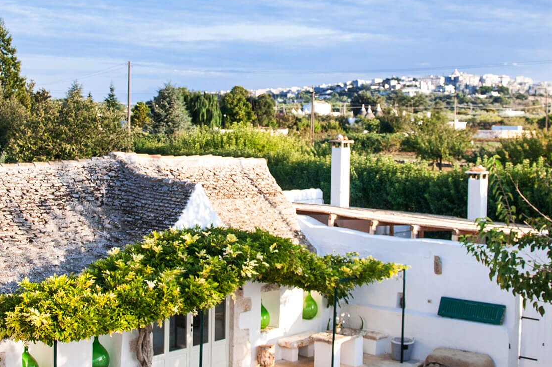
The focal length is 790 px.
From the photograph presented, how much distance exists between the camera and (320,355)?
16.9 meters

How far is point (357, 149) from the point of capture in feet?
129

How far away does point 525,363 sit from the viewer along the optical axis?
17.0m

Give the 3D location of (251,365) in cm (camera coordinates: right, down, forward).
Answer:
(-53, 384, 1704)

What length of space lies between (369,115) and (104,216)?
62420 mm

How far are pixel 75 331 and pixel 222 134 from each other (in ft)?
93.9

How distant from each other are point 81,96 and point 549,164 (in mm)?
25646

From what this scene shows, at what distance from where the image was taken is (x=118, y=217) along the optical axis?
16.5m

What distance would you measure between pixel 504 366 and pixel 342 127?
4799 centimetres

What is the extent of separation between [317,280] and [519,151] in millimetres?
17278

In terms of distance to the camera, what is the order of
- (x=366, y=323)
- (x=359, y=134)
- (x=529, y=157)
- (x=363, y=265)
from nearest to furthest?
(x=363, y=265) → (x=366, y=323) → (x=529, y=157) → (x=359, y=134)

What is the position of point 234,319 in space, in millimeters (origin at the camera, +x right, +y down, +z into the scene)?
(-860, 2796, 16524)

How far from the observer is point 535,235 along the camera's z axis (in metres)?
12.2

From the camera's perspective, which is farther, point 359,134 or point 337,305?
point 359,134

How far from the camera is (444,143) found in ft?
125

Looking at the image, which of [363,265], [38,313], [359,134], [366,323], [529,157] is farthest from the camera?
[359,134]

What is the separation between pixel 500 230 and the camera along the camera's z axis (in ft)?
39.9

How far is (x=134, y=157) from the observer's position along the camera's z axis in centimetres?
1893

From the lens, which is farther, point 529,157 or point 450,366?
point 529,157

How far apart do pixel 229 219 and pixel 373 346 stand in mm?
4348

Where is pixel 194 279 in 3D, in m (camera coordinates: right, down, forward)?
(-1.33, 1.55, 12.96)

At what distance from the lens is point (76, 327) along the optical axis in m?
11.5

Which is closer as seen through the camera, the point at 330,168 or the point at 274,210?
the point at 274,210
